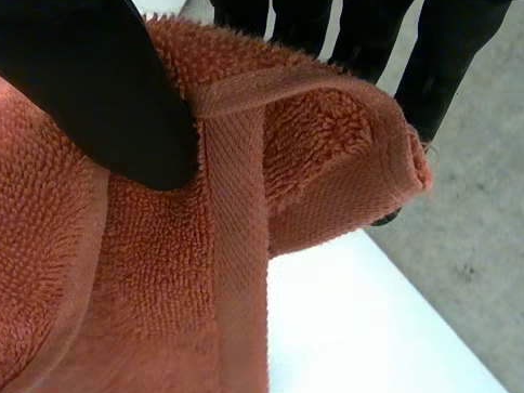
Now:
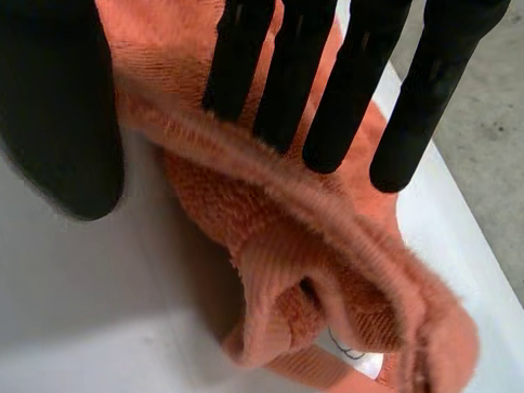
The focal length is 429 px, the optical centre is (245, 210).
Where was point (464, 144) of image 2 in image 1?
[445, 288]
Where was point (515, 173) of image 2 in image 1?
[498, 309]
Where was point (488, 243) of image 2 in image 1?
[497, 378]
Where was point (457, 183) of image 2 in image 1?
[450, 325]
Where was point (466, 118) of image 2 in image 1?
[438, 265]
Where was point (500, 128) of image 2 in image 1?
[471, 270]
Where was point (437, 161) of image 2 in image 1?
[425, 311]
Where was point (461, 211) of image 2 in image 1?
[460, 358]
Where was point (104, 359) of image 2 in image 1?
out of view
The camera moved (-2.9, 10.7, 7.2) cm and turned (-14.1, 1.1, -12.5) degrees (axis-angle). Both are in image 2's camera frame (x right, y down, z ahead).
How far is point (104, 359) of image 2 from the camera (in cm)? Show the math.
In image 1: out of view, so can't triangulate
Depth ≈ 11.4 cm
